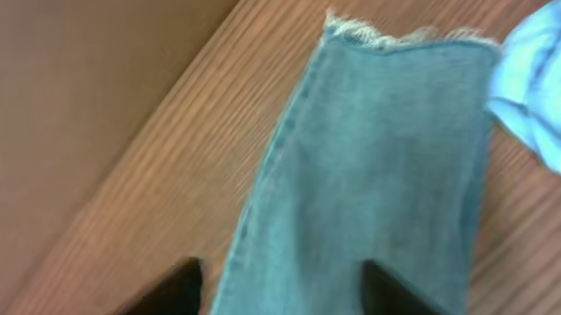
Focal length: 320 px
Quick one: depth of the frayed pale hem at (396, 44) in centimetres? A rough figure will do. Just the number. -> 22
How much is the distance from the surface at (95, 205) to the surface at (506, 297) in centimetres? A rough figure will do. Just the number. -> 33
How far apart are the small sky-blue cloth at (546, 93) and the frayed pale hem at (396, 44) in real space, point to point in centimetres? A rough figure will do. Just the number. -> 9
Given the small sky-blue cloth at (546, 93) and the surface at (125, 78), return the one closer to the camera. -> small sky-blue cloth at (546, 93)
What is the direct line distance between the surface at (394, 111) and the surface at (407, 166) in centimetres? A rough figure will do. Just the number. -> 4
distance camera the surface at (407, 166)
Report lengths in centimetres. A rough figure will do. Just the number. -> 21
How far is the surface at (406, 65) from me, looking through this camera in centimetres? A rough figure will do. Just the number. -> 22
